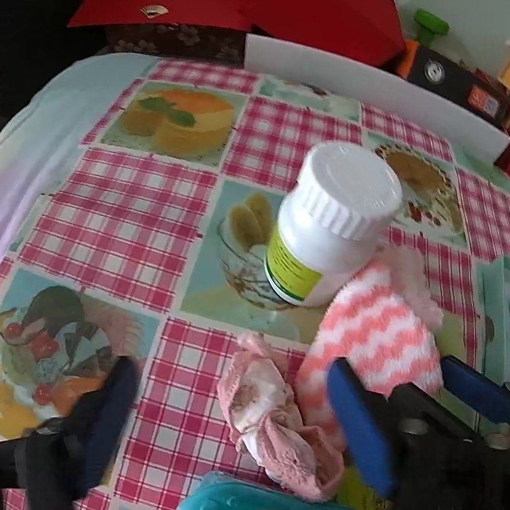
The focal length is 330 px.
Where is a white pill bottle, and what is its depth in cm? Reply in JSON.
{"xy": [343, 199], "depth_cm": 12.8}
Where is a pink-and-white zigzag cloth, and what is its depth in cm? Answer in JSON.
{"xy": [373, 326], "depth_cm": 16.0}
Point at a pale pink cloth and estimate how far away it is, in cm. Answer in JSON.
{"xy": [250, 399], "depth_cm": 14.8}
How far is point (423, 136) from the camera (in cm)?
30.5
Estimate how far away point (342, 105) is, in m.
0.31
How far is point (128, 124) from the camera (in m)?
0.27
